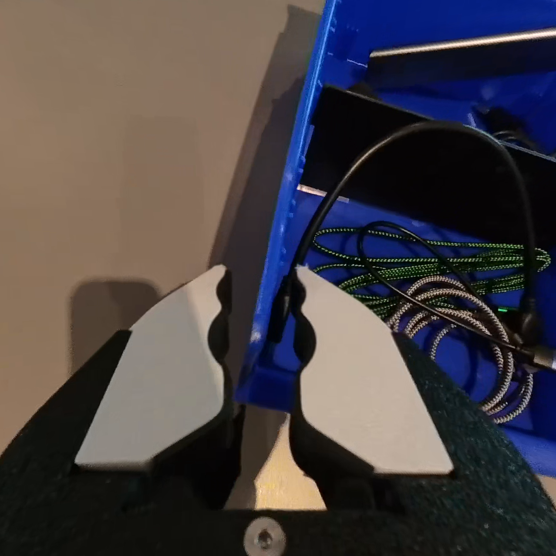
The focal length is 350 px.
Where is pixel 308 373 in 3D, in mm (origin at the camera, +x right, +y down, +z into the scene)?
(7, 23, 81)

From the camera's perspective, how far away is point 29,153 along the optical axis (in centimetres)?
21.5

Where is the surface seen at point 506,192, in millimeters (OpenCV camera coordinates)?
(133, -49, 217)

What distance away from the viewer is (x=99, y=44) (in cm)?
25.6

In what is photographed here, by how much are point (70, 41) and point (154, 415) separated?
11.54 inches

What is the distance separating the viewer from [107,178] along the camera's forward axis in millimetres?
221

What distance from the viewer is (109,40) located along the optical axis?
0.849ft

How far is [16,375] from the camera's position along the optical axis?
17.2 cm

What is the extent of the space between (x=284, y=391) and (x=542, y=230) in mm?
209

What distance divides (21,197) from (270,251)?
0.176 meters

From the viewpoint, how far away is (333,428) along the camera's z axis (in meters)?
0.068

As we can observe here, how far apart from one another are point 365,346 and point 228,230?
0.155 meters

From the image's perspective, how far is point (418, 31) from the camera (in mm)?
274

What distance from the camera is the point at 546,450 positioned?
16.0cm

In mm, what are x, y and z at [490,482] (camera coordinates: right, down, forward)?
(37, 36, 61)

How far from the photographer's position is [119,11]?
270 mm

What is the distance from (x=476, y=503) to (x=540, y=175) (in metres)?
0.200
